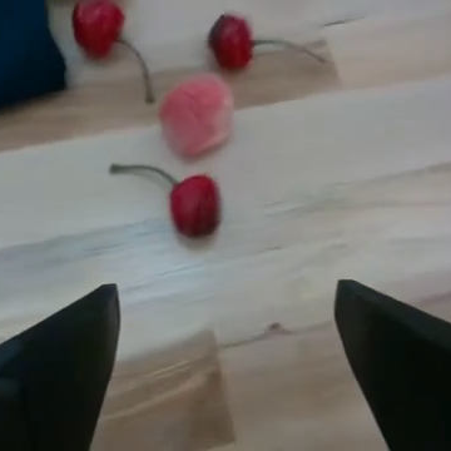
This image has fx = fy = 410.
Q1. With y pointing up, when moving the mouse from the pink berry to the small red cherry at [193, 193], is the vertical offset negative or positive?
A1. Negative.

Q2. If the robot must leave behind whichever item appears nearer the top of the photo, which of the small red cherry at [193, 193] or the pink berry does it take?
A2. The small red cherry.

